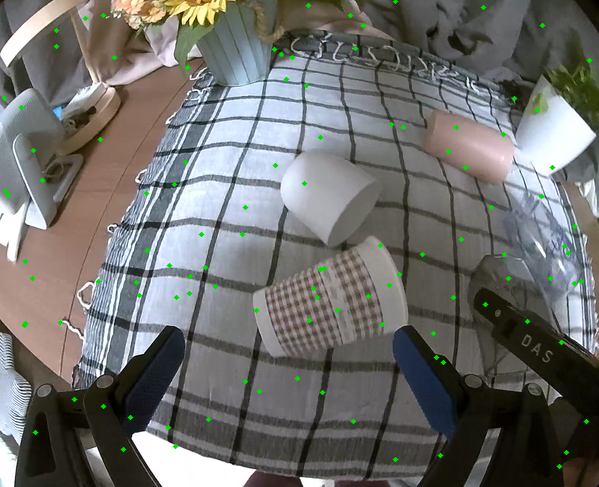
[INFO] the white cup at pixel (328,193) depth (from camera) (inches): 7
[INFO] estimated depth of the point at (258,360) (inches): 7
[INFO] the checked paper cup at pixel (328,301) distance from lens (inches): 6
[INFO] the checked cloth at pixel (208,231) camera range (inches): 9
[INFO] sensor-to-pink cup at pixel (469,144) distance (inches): 9
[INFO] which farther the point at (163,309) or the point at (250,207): point at (250,207)
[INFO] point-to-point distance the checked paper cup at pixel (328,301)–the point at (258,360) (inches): 3
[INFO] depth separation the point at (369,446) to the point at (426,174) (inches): 4
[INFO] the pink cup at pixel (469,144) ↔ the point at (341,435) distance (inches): 13
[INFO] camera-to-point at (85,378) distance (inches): 7
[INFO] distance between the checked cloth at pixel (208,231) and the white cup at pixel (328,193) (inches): 5
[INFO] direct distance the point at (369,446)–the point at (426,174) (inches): 11
